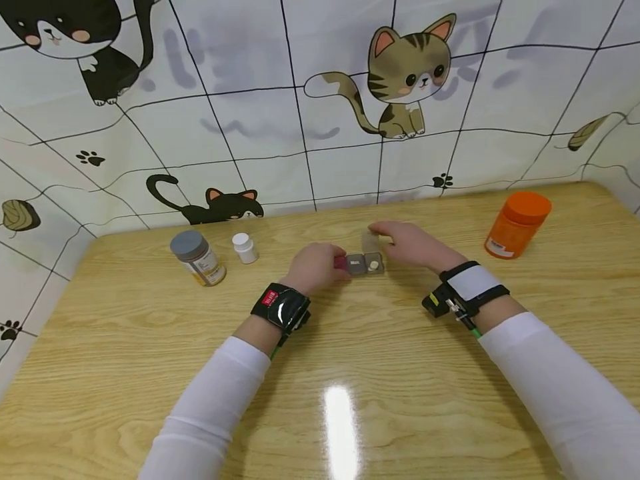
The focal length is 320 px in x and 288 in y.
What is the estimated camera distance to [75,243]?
588 millimetres

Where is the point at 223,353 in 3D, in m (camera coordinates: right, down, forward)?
(-0.107, 0.139, 0.344)

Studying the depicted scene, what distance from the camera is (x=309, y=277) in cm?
41.9

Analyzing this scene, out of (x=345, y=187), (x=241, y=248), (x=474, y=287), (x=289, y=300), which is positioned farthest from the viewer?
(x=345, y=187)

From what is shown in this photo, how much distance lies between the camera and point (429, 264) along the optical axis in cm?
39.5

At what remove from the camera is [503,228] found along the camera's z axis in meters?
0.464

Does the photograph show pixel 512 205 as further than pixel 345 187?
No

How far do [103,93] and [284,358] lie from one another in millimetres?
438

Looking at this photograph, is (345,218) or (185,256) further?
(345,218)

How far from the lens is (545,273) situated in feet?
1.601

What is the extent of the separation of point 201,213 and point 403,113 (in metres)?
0.413

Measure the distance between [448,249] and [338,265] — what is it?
0.554 feet

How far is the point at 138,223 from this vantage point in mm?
643

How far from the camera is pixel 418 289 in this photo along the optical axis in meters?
0.495

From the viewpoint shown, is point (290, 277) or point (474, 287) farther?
point (290, 277)

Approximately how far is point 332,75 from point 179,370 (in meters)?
0.489

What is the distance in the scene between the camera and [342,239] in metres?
0.571

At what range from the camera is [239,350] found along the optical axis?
34.7cm

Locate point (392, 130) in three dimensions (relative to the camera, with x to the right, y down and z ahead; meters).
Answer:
(0.108, -0.182, 0.484)

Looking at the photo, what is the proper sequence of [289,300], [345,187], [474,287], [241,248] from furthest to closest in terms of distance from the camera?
[345,187] > [241,248] > [289,300] > [474,287]

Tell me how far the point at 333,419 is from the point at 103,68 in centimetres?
52.2

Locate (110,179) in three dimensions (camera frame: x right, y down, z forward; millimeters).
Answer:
(-339, -110, 492)

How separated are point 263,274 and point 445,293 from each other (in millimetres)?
293
